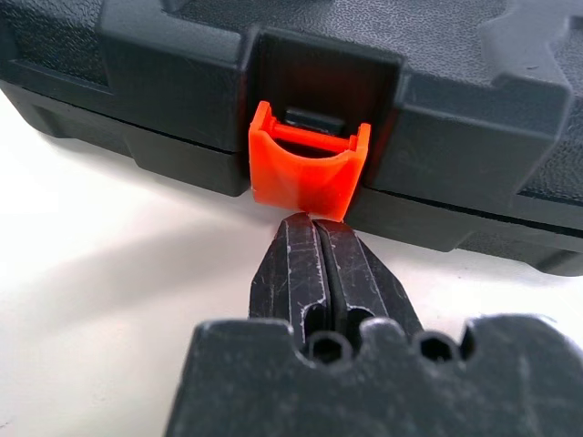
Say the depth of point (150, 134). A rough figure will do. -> Around 4 inches.
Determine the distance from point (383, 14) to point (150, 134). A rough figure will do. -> My estimate is 3 inches.
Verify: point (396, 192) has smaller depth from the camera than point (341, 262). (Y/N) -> N.
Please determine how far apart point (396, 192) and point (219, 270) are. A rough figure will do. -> Somewhere around 2 inches.
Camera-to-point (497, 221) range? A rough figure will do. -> Its depth is about 4 inches.
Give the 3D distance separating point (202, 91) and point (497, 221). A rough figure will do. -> I'd say 3 inches.
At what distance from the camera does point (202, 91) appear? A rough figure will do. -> Maybe 3 inches.
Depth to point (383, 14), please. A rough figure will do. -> Looks like 4 inches.
